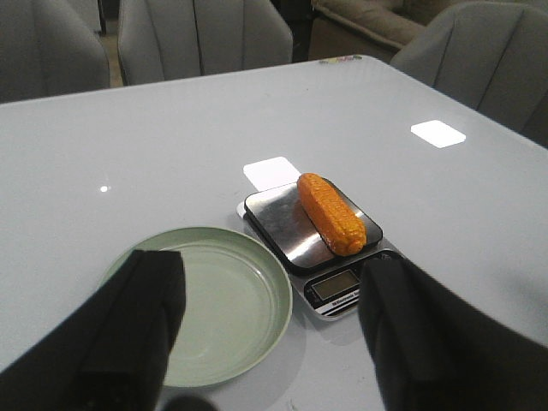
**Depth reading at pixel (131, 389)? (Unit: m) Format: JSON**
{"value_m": 0.074}

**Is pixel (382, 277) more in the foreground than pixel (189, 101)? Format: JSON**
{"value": true}

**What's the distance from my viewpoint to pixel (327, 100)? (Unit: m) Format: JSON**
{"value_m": 0.888}

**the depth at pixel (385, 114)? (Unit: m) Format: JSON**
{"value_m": 0.863}

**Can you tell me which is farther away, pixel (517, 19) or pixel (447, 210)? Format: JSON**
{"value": "pixel (517, 19)"}

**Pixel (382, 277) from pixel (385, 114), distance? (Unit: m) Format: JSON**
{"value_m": 0.807}

